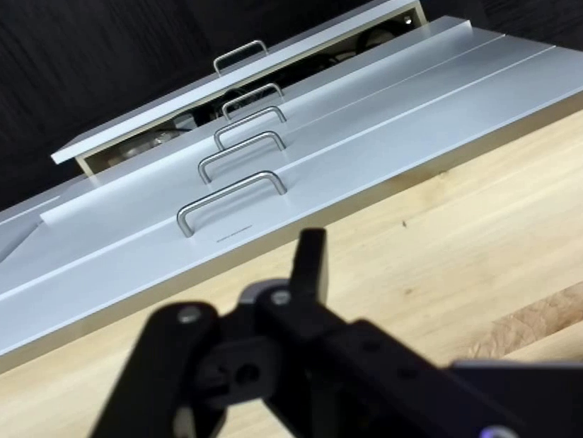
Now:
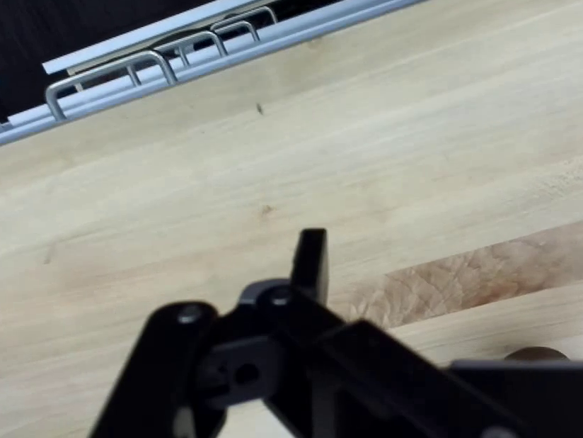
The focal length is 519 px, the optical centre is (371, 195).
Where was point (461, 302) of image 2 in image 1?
[545, 331]
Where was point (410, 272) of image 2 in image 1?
[510, 317]
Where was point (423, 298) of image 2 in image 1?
[519, 333]
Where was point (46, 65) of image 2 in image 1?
[54, 156]
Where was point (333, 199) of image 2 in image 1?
[455, 276]
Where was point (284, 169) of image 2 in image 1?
[421, 262]
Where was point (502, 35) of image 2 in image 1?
[567, 154]
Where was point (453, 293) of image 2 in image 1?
[539, 326]
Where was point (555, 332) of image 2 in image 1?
out of view
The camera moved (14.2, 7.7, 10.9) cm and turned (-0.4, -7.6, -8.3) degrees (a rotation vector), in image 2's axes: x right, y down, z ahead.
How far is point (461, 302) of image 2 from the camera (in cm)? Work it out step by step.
In image 1: (545, 331)
Lens distortion: small
Without the rotation = (545, 331) rotated by (0.4, 7.6, 8.3) degrees = (602, 364)
Disparity in x = 602 - 461 = 141 px
Pixels from centre = 602 - 371 = 231 px
Depth = (focal length * move right - pixels from centre * move ahead) / disparity = (519 * 14.2 - 231 * 10.9) / 141 = (7369.8 - 2517.9) / 141 = 4851.9 / 141 = 34.4 cm
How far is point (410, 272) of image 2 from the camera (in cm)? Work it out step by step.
In image 1: (510, 317)
Lens distortion: small
Without the rotation = (510, 317) rotated by (0.4, 7.6, 8.3) degrees = (566, 343)
Disparity in x = 566 - 410 = 156 px
Pixels from centre = 566 - 371 = 195 px
Depth = (focal length * move right - pixels from centre * move ahead) / disparity = (519 * 14.2 - 195 * 10.9) / 156 = (7369.8 - 2125.5) / 156 = 5244.3 / 156 = 33.6 cm
